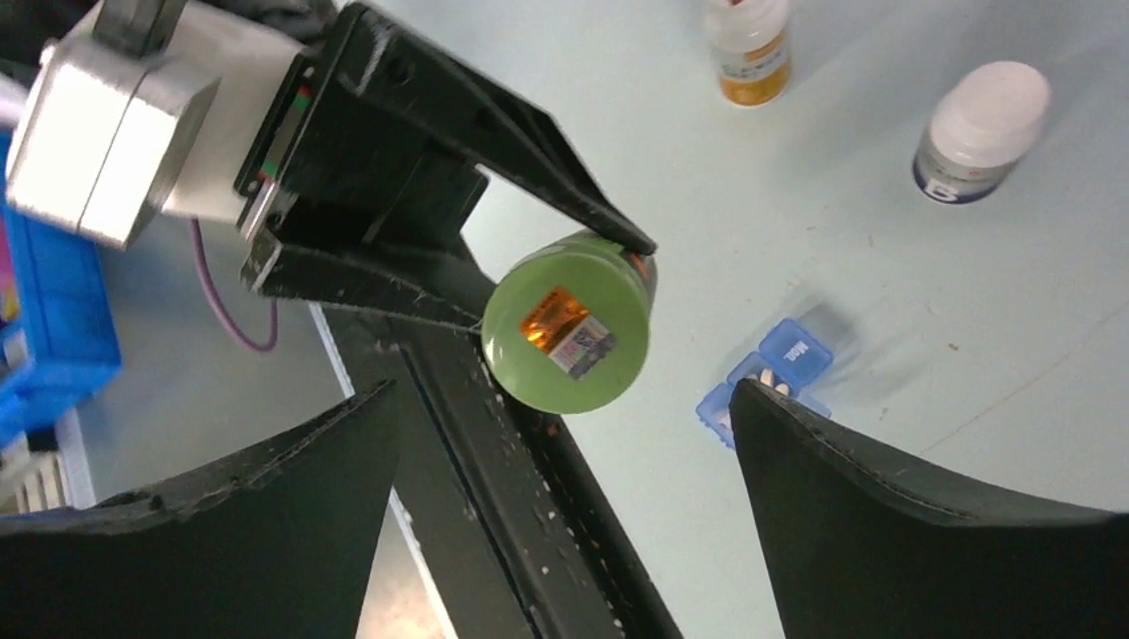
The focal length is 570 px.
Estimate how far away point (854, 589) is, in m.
0.08
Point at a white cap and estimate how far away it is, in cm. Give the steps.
Location: (985, 127)
Edge pixels: (959, 82), (1027, 150)
Size in pixels = sqrt((1027 - 959)^2 + (150 - 82)^2) = 96 px
Physical size ≈ 4.8 cm
Distance = focal length * physical size / size in pixels = 570 * 4.8 / 96 = 28.5 cm
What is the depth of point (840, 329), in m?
0.37
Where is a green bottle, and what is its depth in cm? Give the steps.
Location: (566, 320)
Edge pixels: (495, 292), (645, 353)
Size in pixels = sqrt((645 - 495)^2 + (353 - 292)^2) = 162 px
Physical size ≈ 4.8 cm
Distance = focal length * physical size / size in pixels = 570 * 4.8 / 162 = 16.9 cm
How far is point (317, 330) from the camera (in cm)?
52.8
